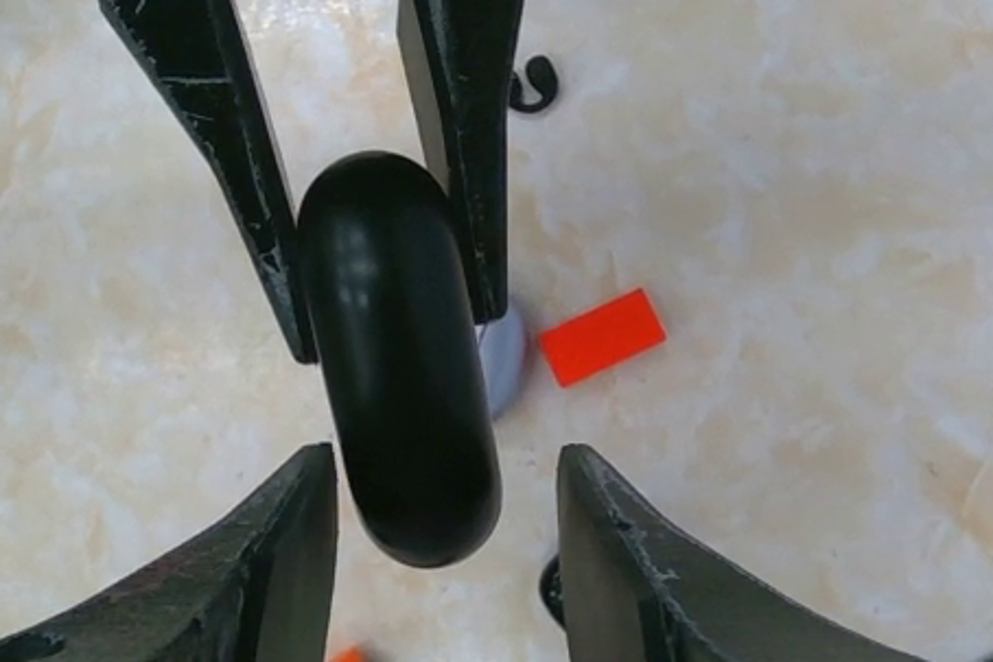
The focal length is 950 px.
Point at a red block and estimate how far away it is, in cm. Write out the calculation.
Position in the image: (611, 331)
Opposite edges: (549, 362), (654, 313)
Size in pixels = √((654 − 549)² + (362 − 313)²) = 116 px
Real size ≈ 5.0 cm
Depth = focal length × real size ÷ size in pixels = 950 × 5.0 ÷ 116 = 40.9 cm
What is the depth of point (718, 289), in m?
0.417
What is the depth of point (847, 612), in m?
0.408
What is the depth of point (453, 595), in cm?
41.8
